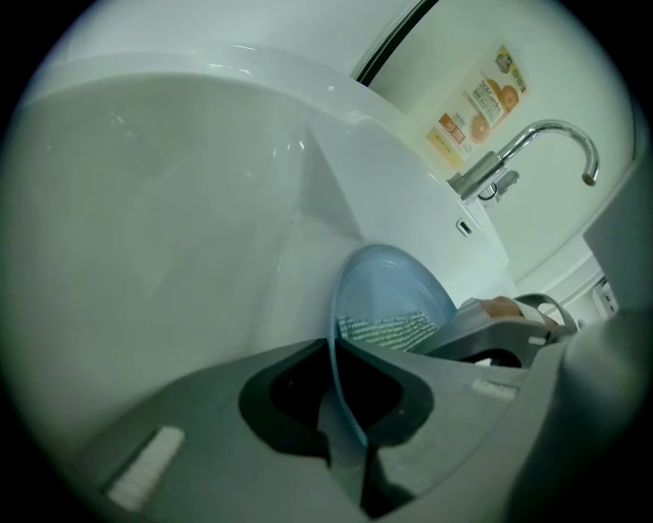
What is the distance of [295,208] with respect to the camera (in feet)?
0.527

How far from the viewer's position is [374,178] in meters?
0.153

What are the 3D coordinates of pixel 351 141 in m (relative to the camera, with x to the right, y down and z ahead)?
(0.024, -0.118, 0.127)

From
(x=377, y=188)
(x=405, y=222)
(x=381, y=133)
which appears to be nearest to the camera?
(x=381, y=133)

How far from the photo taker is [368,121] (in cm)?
11.6

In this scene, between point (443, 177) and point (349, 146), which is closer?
point (349, 146)

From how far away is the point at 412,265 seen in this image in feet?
0.626

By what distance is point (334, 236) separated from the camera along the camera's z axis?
0.181m

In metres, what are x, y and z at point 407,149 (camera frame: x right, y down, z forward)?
(0.087, -0.122, 0.134)

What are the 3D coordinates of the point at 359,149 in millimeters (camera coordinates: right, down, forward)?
(33, -113, 133)

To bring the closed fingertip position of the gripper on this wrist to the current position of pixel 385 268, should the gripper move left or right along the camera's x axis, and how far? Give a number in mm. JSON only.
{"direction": "right", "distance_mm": 60}

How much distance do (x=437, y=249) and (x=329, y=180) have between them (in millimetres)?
203

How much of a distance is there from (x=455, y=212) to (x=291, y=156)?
0.234 m

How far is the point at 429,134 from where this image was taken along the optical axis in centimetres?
12.6

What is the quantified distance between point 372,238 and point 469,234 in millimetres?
188

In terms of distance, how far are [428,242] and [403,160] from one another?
0.425ft

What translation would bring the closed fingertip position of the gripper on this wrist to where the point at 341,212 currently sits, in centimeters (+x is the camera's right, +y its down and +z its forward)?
(0.9, -11.1, 6.6)

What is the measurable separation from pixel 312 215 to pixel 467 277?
363 mm

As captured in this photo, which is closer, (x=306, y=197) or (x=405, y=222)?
(x=306, y=197)

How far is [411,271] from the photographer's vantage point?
0.623ft

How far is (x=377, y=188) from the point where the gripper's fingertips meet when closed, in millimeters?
154

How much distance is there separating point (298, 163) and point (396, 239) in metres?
0.158

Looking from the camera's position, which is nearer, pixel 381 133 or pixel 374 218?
pixel 381 133

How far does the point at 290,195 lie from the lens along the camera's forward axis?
0.492 feet

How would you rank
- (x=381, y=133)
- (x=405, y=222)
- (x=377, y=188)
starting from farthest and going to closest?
(x=405, y=222)
(x=377, y=188)
(x=381, y=133)

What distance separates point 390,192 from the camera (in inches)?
6.49
